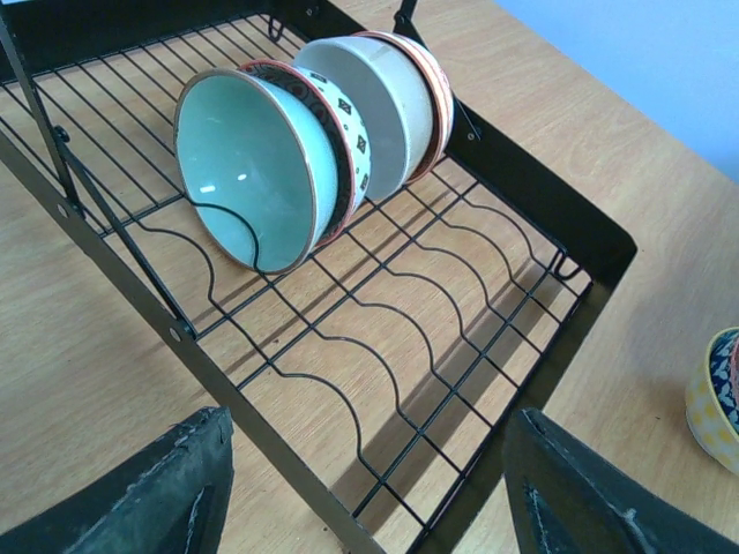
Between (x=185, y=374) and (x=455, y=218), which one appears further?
(x=455, y=218)

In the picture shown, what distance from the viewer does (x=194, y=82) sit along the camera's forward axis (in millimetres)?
251

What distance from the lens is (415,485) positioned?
0.266 metres

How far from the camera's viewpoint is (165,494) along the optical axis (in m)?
0.065

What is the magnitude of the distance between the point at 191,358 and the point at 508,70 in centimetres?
51.0

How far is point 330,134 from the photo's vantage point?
250 millimetres

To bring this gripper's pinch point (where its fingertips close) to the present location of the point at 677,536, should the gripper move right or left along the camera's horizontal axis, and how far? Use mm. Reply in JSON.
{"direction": "right", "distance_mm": 34}

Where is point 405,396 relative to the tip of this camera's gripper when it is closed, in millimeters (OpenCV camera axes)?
(25, 46, 199)

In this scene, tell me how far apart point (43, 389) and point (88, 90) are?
240mm

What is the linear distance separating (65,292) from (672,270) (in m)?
0.507

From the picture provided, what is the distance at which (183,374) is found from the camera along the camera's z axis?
0.869 feet

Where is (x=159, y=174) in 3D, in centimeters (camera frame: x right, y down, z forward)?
(-15.1, -7.3, 33.1)

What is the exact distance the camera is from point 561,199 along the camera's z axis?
1.163 ft

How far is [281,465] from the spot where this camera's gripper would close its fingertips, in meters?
0.151

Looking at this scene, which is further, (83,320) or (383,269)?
(383,269)

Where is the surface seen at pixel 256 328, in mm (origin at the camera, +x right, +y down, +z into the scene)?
(-70, 35, 292)

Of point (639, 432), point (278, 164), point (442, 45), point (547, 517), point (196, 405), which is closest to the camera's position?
point (547, 517)

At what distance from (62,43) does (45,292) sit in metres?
0.199

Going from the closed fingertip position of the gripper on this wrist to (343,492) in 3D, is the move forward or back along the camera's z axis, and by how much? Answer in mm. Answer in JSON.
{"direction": "forward", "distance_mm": 159}

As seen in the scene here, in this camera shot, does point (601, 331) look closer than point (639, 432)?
No

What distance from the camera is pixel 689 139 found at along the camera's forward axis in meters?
0.593

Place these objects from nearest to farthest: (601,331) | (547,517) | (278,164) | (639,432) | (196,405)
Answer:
(547,517) → (196,405) → (278,164) → (639,432) → (601,331)

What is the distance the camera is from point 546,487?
0.241 ft

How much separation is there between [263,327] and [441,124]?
18.2cm

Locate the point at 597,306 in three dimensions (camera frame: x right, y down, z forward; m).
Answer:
(0.160, 0.023, 0.311)

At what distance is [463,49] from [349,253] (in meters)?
0.363

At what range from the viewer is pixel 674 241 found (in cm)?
46.0
